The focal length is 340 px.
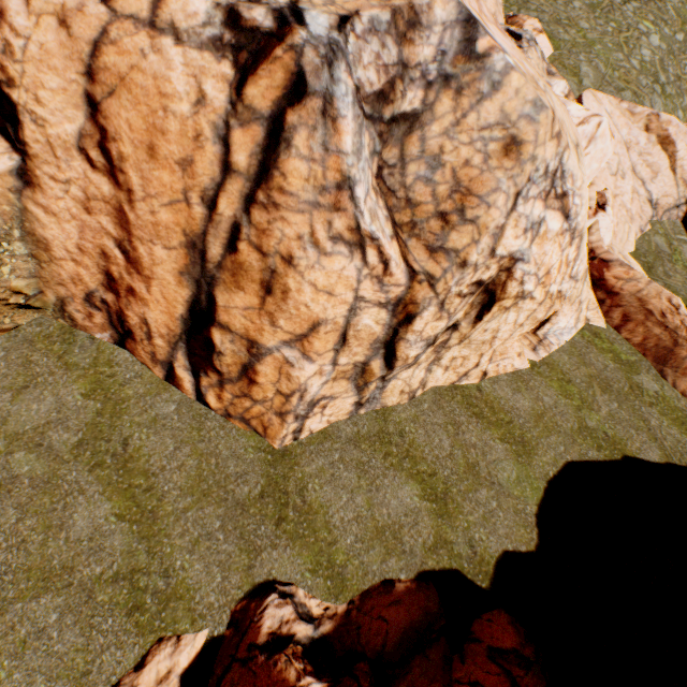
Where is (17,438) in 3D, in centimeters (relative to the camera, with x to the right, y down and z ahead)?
(-726, 212, 765)

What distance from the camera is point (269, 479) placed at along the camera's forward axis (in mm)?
8211

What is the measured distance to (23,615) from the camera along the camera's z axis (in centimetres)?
627

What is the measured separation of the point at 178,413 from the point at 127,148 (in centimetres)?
583

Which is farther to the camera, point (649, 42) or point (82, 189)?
point (649, 42)

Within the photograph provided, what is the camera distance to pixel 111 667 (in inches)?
243

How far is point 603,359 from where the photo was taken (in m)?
12.3

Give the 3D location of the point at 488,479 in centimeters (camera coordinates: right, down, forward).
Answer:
(390, 364, 921)

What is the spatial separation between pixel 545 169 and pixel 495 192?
4.05ft

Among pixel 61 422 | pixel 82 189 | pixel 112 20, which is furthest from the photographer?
pixel 61 422

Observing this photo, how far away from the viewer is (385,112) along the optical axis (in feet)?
21.2

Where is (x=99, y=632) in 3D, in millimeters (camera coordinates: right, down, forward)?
(-4518, 5352, 6355)

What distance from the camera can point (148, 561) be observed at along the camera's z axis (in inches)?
276

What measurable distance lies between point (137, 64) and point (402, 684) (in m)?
12.2

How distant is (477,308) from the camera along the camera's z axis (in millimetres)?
8375

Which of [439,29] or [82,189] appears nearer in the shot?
[439,29]

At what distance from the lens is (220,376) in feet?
27.1

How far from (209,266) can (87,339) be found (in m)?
4.50

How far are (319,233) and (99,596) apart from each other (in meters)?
8.13

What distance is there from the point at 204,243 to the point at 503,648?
10266 mm

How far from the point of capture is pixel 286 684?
19.1 feet

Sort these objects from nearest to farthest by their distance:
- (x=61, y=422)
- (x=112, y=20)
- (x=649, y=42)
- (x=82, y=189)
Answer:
(x=112, y=20), (x=82, y=189), (x=61, y=422), (x=649, y=42)

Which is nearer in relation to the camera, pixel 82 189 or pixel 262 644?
pixel 262 644
